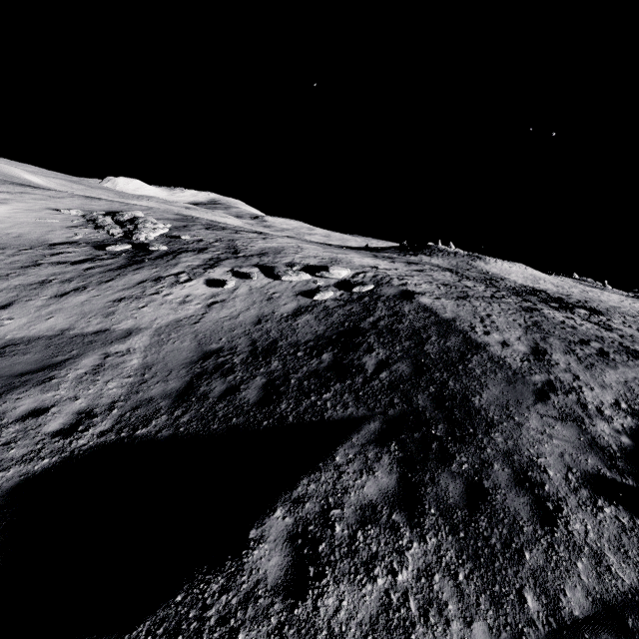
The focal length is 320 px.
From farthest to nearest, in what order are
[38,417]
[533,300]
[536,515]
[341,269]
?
1. [533,300]
2. [341,269]
3. [38,417]
4. [536,515]

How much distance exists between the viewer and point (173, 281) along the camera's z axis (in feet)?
44.8

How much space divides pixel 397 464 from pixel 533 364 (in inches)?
227

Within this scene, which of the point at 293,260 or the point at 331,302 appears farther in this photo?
the point at 293,260

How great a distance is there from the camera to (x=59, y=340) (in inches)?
396

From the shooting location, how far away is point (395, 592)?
4.29m

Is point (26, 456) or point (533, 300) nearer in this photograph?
point (26, 456)

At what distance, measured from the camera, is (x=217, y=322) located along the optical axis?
37.8 feet

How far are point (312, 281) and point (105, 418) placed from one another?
9.75 metres

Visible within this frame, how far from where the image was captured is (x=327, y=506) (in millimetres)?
5270

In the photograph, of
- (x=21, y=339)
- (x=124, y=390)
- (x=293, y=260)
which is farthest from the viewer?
(x=293, y=260)

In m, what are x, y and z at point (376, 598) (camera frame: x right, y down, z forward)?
(0.75, 3.66, 4.20)

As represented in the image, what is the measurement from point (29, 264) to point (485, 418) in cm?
1843

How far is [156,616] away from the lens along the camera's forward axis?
3758 millimetres

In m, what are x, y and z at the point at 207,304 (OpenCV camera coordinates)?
(-4.45, -0.61, 12.66)

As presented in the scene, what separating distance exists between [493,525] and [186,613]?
465 cm

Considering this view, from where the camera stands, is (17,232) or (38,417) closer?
(38,417)

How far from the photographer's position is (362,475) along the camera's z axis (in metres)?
5.91

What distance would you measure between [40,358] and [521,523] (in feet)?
39.5

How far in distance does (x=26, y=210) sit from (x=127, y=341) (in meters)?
17.5

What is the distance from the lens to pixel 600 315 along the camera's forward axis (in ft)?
61.4

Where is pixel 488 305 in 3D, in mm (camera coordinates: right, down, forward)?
(7701, -659, 14539)

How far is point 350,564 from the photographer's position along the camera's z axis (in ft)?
14.8
